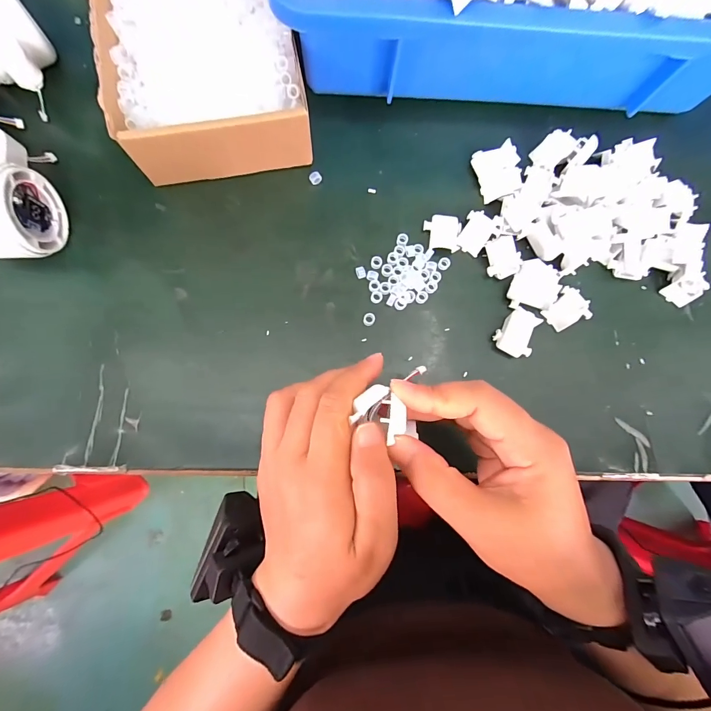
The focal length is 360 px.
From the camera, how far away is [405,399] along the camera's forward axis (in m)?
0.19

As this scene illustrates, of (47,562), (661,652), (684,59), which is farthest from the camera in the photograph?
(47,562)

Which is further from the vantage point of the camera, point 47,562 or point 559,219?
point 47,562

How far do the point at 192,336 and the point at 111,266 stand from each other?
8.8 centimetres

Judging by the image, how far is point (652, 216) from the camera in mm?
293

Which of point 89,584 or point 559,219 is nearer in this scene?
point 559,219

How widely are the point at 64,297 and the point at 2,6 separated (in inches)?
7.83

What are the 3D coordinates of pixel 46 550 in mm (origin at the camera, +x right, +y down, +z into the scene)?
(-824, 519, 952)

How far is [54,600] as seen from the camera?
35.24 inches

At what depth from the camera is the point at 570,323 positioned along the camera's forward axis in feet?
0.91

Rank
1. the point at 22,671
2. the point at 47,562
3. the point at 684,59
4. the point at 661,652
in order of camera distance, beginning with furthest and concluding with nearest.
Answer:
the point at 22,671 → the point at 47,562 → the point at 684,59 → the point at 661,652

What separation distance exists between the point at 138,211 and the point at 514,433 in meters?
0.31

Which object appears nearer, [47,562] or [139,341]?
[139,341]

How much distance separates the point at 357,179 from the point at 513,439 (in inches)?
9.25

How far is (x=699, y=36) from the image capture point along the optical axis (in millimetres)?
245

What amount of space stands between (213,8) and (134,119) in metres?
0.11

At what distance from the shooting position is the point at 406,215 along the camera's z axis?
29.1 centimetres

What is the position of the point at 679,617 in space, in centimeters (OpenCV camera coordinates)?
(14.6, 11.8, 16.1)

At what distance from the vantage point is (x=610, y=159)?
0.30 m

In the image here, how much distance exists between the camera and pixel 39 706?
88.5 centimetres

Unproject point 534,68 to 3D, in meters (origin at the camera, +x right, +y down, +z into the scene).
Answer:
(0.145, -0.231, 0.288)

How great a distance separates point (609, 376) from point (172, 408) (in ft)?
1.10

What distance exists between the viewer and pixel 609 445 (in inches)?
10.69
